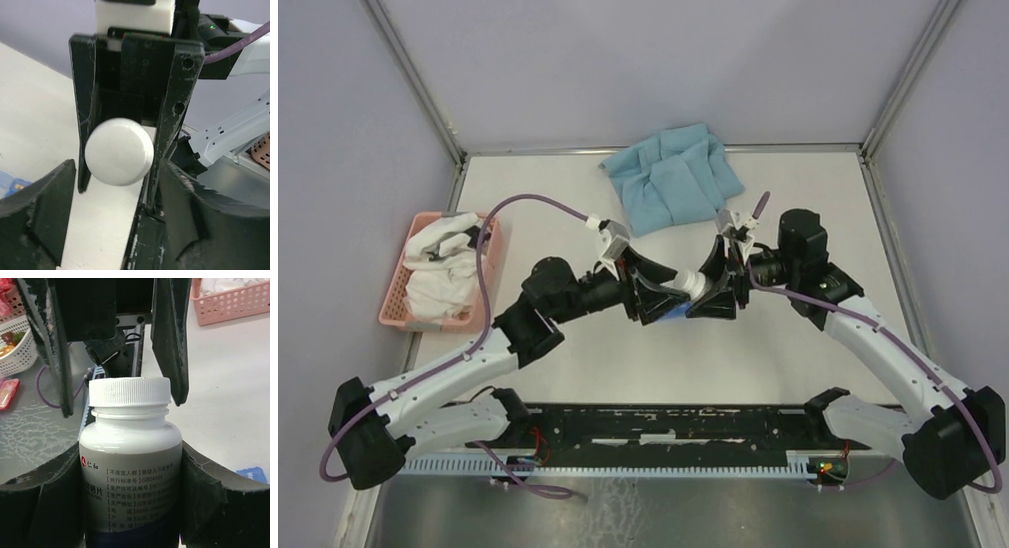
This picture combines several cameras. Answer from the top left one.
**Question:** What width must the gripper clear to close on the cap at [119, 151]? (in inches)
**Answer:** about 1.7 in

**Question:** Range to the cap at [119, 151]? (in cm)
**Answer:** about 13.5 cm

